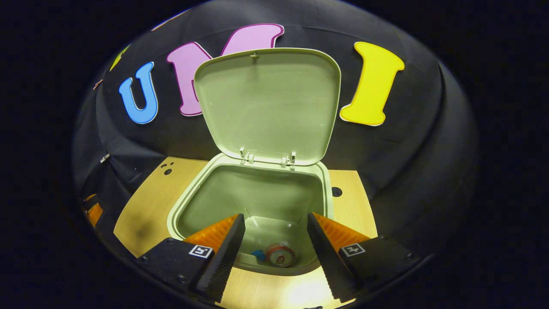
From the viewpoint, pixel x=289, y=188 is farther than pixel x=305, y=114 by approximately 115 mm.
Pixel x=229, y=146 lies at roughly 242 mm from the camera.
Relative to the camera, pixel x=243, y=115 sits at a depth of 185 mm.
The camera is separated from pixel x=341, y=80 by 251 mm.
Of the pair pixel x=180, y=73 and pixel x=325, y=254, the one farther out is pixel x=180, y=73.
